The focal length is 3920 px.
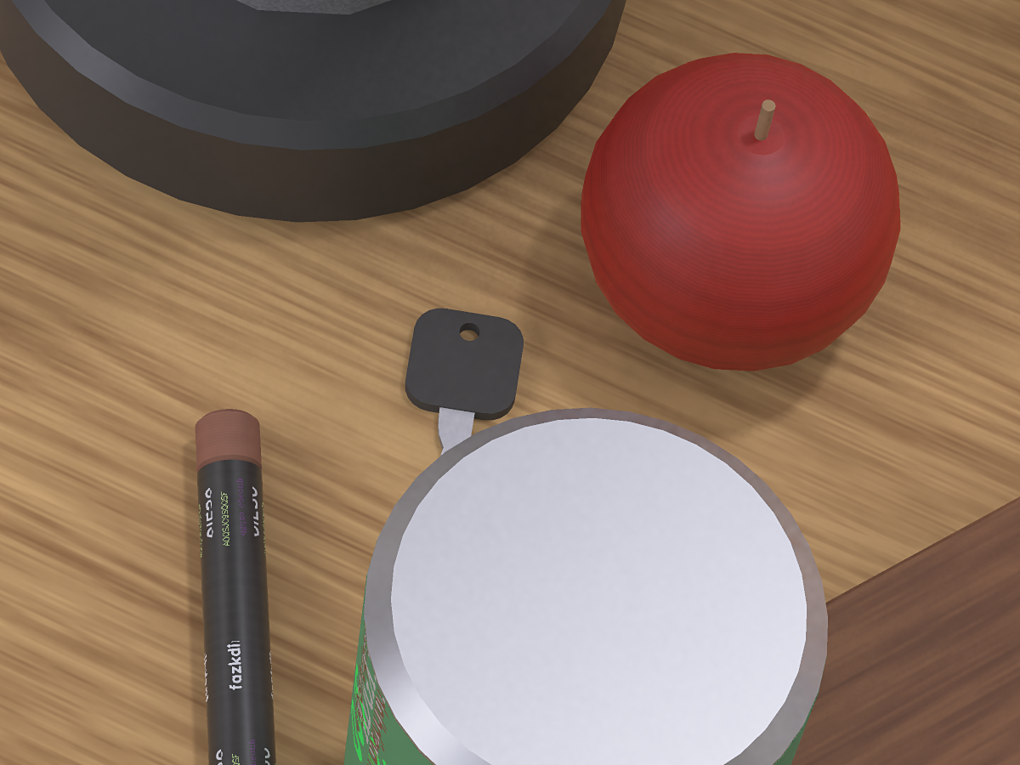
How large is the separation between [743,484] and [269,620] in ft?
0.44

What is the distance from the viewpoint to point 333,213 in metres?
0.77

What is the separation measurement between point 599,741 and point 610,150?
0.16 m

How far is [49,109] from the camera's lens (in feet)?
2.54

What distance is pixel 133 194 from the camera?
2.541 feet

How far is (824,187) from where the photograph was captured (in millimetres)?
726

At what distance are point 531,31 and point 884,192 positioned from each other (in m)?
0.08

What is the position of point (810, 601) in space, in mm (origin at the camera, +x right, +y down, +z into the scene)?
(48, 35, 623)

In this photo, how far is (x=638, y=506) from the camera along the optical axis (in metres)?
0.63

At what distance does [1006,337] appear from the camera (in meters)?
0.78

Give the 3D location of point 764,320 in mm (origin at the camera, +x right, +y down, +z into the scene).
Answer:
(47, -11, 729)

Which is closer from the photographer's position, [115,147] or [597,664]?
[597,664]

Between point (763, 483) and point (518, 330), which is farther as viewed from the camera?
point (518, 330)

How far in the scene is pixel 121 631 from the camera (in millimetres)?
730

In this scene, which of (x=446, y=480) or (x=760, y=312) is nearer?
(x=446, y=480)

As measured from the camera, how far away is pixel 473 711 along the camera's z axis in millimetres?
608

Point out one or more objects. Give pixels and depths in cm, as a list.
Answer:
- key (463, 370): 75.9 cm

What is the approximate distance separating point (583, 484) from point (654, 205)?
0.364 feet
